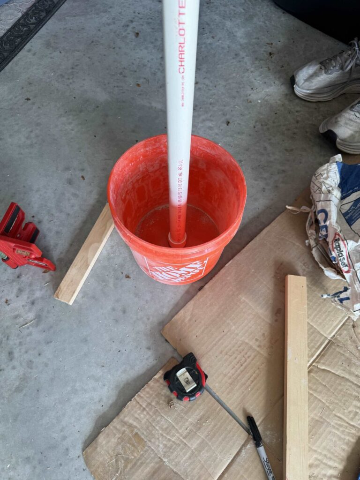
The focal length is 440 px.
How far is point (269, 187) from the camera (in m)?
0.984
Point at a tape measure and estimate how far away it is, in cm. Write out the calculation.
Pixel: (186, 379)
Endpoints: (183, 401), (190, 352)
Apparent size = sqrt((190 - 183)**2 + (401 - 352)**2) = 49 px
Real size ~ 8.5 cm
Distance from the camera = focal length * real size / apparent size = 440 * 8.5 / 49 = 76.3 cm
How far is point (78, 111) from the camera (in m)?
1.084
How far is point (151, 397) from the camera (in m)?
0.773
